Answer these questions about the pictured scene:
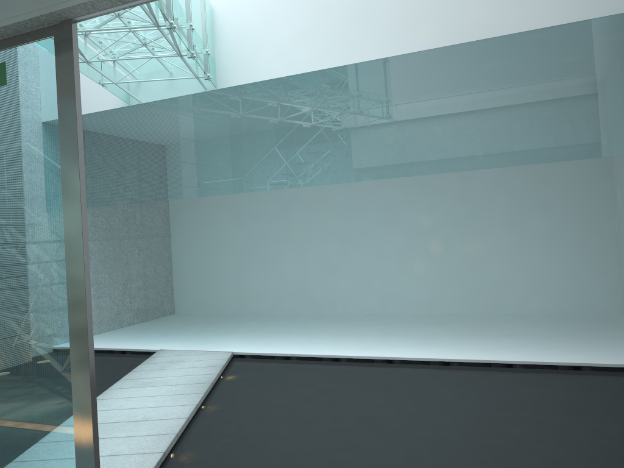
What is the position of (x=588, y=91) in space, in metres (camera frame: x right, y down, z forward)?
(2.14, -0.95, 4.17)

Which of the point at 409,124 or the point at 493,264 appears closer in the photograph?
the point at 409,124

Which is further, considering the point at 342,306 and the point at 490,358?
the point at 342,306

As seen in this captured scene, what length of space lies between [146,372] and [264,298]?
3.18 m

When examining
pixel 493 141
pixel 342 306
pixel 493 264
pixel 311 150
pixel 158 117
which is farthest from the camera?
pixel 342 306

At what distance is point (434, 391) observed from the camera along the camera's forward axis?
12.8 ft

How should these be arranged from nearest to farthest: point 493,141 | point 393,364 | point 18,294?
point 18,294 < point 493,141 < point 393,364

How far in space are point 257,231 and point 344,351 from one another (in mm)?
3175

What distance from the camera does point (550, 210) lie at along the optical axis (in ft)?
20.9

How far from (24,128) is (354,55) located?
3295 millimetres

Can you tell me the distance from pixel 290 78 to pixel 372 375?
2.80 m

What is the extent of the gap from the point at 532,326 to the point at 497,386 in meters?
2.04

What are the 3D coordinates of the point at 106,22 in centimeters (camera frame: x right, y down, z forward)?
(-162, -152, 427)

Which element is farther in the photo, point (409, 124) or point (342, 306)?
point (342, 306)

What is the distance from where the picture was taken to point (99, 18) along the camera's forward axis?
4302 millimetres

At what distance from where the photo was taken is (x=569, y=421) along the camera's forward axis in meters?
3.16

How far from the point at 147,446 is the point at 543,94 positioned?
149 inches

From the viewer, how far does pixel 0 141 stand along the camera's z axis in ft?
7.48

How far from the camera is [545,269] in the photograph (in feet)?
21.0

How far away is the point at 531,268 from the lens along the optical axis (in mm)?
6454

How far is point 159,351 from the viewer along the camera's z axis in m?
5.62

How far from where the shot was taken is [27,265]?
7.28 feet

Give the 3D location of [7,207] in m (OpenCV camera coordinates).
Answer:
(-1.28, -0.03, 2.26)
